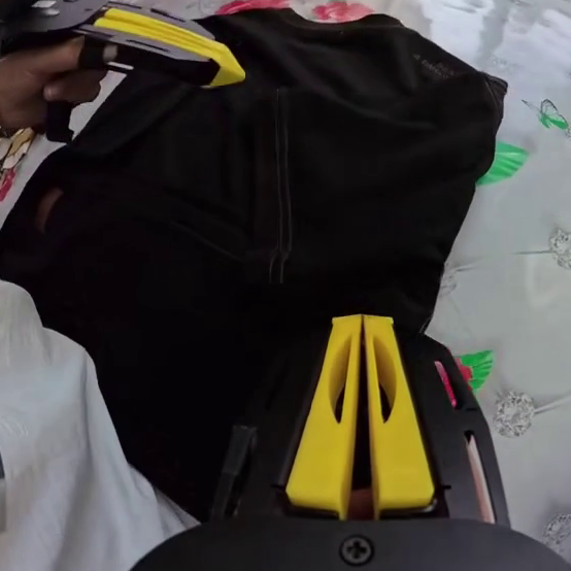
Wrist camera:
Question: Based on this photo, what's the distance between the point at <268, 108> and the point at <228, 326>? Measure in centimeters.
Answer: 20.7 cm

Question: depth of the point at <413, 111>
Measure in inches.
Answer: 8.7 in

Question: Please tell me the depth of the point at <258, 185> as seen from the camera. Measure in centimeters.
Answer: 24.0 cm

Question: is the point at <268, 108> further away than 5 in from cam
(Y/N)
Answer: Y

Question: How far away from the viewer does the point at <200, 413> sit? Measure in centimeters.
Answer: 20.9 cm

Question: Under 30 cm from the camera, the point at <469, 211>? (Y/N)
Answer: Y

